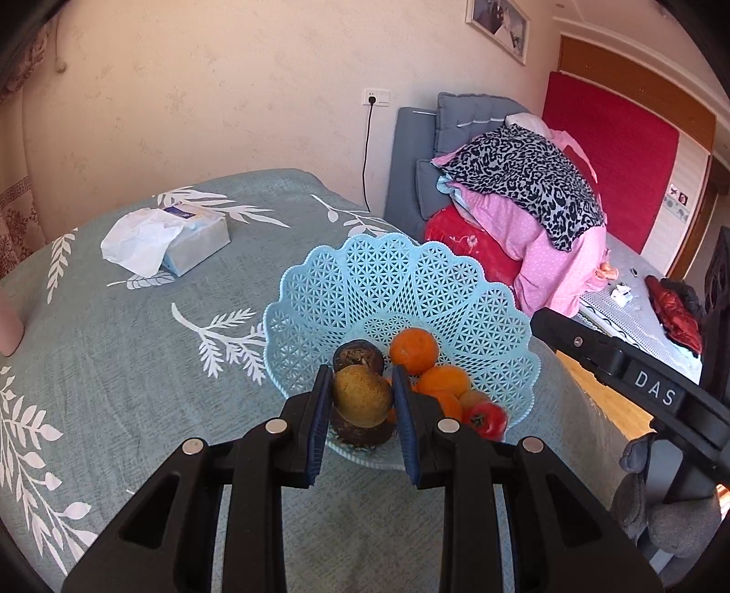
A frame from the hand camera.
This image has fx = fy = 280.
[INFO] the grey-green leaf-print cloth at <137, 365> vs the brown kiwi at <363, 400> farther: grey-green leaf-print cloth
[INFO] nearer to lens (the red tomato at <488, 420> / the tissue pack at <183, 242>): red tomato
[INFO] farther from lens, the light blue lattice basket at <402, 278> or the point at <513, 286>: point at <513, 286>
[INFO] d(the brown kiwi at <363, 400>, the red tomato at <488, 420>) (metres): 0.087
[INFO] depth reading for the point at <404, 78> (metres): 1.136
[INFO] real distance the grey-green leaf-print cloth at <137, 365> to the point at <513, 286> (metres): 1.301
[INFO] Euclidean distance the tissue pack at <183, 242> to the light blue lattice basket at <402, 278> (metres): 0.251
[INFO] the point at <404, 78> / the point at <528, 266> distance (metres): 1.145
